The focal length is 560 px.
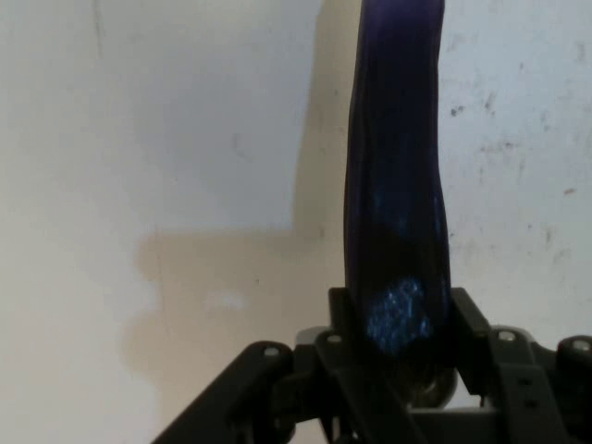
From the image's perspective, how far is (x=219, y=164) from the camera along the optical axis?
0.293 m

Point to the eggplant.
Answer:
(398, 185)

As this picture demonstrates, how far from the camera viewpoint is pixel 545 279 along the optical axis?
0.287m

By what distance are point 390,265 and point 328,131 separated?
0.446ft

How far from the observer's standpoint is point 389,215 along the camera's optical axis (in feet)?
0.545

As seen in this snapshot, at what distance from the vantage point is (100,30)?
290 millimetres

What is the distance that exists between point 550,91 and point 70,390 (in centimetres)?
29.8

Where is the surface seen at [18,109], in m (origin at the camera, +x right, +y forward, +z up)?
(-0.147, 0.298, 0.059)

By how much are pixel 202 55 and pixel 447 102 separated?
12.6 cm

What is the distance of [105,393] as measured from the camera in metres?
0.312

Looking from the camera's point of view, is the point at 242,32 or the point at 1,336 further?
the point at 1,336

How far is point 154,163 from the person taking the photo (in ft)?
0.969

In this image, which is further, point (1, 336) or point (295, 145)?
point (1, 336)

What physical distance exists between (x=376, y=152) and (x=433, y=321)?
0.172 feet

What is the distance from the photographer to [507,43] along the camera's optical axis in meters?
0.276

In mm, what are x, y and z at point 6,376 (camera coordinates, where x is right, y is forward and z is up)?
(-163, 316, -87)

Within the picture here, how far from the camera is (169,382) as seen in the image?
0.309m
